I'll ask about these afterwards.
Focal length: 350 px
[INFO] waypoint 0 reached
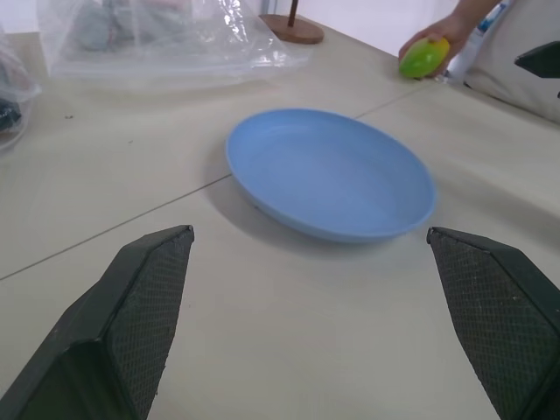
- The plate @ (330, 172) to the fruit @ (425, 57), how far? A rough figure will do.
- Approximately 41 centimetres
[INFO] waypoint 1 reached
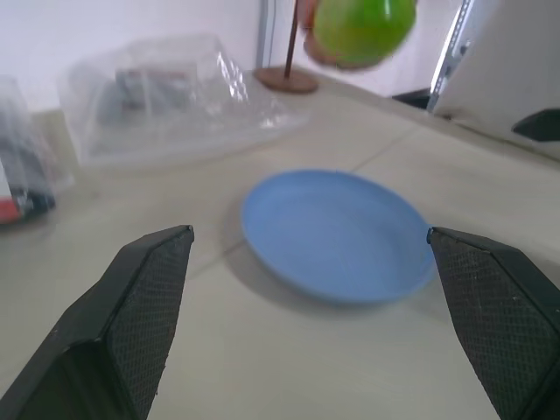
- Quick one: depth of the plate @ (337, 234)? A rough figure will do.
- Approximately 35 centimetres
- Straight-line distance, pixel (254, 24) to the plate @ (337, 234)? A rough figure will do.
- Approximately 78 centimetres
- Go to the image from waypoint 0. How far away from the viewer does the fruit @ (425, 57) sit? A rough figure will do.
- Approximately 59 centimetres
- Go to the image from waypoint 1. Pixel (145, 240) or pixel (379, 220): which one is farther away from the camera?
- Pixel (379, 220)
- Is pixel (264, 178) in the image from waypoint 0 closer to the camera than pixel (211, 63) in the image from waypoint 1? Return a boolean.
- True
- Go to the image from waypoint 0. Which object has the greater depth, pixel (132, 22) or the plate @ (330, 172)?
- Pixel (132, 22)
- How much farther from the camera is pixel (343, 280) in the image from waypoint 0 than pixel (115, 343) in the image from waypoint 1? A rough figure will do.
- 18 centimetres
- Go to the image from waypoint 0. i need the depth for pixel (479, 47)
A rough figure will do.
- Approximately 61 centimetres
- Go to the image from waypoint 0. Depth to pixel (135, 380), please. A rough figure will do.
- Approximately 7 centimetres
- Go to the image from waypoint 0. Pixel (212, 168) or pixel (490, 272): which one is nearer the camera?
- Pixel (490, 272)
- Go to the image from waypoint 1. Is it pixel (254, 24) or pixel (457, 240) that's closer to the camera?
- Pixel (457, 240)
